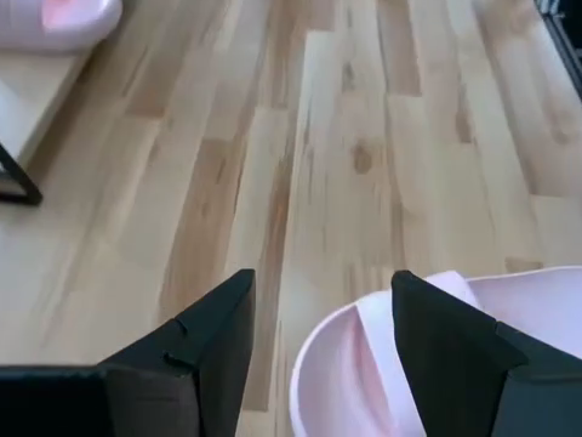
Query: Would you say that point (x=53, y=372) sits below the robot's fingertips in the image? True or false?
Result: True.
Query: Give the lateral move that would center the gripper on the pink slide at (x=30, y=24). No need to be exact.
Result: 235 mm to the left.
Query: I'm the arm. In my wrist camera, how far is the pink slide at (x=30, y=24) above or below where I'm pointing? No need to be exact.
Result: 100 mm up.
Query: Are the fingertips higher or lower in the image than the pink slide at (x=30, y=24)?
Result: Lower.
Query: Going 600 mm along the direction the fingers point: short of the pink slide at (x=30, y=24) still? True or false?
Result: False.
